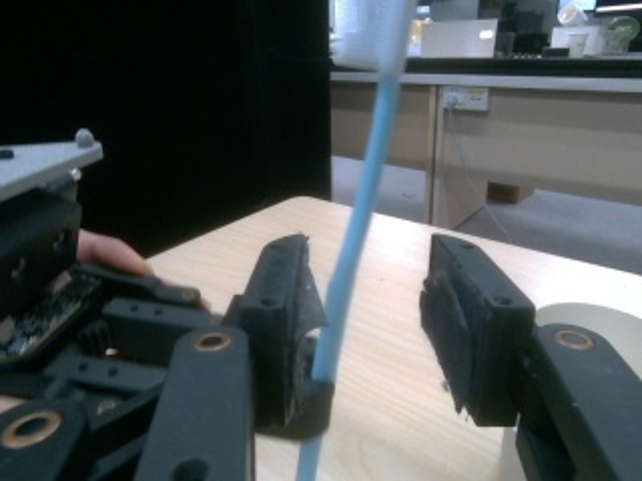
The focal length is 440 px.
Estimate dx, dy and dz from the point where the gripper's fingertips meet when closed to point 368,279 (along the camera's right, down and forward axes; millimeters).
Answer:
(39, 34, 345)

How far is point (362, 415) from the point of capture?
0.299m

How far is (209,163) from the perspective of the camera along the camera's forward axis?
4.445 feet

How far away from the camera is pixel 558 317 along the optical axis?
9.55 inches

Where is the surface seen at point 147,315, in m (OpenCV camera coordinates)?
(-0.066, 0.028, 0.166)

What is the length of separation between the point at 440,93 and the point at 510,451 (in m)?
1.474

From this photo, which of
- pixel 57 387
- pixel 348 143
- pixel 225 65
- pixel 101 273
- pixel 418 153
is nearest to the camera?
pixel 57 387

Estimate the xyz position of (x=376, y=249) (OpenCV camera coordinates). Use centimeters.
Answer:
(6.5, 1.1, 51.3)

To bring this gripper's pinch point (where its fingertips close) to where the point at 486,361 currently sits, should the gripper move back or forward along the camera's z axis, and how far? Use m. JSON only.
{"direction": "back", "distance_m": 0.038}

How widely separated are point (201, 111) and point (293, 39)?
0.359m

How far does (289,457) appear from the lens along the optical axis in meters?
0.273

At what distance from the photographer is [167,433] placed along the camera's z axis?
0.169 feet

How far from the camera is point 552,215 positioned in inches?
77.91

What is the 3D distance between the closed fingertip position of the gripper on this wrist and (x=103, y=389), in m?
0.087

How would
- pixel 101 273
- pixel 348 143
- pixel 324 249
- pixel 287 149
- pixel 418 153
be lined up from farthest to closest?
pixel 348 143, pixel 418 153, pixel 287 149, pixel 324 249, pixel 101 273

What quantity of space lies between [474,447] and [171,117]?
1182 mm

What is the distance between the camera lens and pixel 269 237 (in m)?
0.557

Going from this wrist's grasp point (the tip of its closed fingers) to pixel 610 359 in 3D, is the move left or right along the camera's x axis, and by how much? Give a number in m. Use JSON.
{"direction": "right", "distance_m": 0.032}

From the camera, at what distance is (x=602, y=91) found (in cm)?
126.2

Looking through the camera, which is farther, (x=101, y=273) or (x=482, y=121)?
(x=482, y=121)

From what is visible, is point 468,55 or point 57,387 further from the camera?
point 468,55

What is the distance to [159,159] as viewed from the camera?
1.229 meters

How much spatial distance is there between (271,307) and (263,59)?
141.5 cm

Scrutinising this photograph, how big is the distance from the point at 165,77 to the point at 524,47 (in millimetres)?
1476

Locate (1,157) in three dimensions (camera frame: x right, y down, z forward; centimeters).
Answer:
(-10.1, -2.6, 13.9)

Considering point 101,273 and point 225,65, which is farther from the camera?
point 225,65

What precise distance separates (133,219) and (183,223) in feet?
0.526
